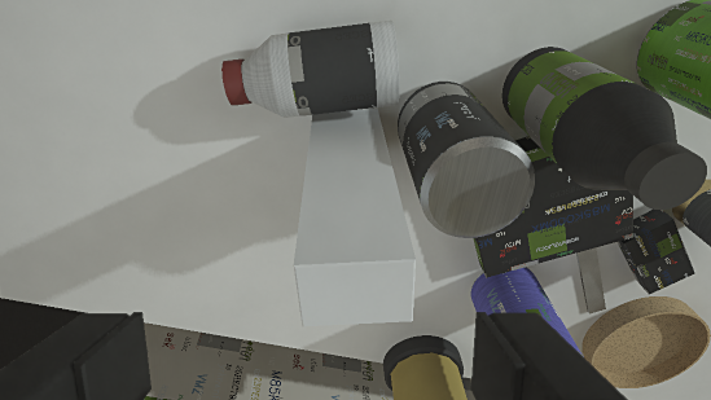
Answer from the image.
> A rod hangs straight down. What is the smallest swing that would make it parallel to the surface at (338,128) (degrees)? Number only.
0
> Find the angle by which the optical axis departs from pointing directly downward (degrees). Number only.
29
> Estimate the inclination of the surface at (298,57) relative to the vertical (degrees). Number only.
54
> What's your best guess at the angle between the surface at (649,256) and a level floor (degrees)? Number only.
0
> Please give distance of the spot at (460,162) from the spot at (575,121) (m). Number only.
0.07
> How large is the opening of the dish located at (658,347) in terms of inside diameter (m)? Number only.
0.12
